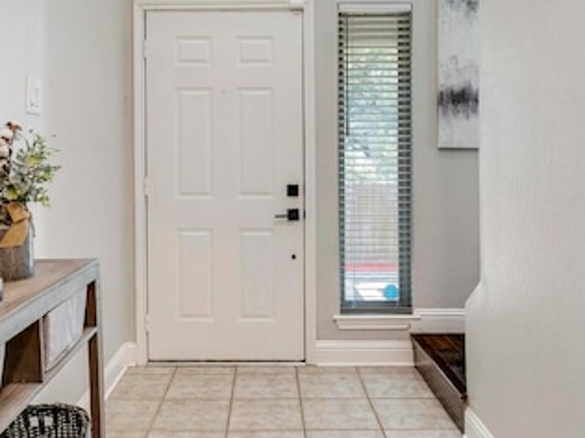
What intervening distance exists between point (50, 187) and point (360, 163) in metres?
1.73

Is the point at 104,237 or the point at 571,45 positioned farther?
the point at 104,237

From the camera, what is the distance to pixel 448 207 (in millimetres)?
3158

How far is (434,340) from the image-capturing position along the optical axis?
3126 mm

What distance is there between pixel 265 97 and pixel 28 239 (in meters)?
1.95

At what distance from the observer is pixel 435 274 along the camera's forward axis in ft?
10.5

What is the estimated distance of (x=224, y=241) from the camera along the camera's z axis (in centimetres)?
315

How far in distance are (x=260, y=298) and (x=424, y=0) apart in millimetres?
1936

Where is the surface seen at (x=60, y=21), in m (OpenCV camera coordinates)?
(-0.92, -0.79, 2.08)

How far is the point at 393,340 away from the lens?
3229 millimetres

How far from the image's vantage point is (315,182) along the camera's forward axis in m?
3.11

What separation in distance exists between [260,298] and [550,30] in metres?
2.13

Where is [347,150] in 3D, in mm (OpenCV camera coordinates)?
(312, -402, 3150)

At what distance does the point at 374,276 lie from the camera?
10.7 feet

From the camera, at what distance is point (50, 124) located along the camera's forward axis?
2.04 meters

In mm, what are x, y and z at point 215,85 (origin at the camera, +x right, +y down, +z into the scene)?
(-437, -760, 3044)

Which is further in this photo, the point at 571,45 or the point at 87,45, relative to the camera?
the point at 87,45

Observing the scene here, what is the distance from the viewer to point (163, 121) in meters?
3.06

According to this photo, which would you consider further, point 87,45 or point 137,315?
point 137,315

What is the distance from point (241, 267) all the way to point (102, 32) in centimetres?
146

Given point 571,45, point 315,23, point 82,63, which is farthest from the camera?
point 315,23

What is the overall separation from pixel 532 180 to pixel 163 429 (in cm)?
182

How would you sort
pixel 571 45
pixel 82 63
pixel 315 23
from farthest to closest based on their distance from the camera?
pixel 315 23 → pixel 82 63 → pixel 571 45
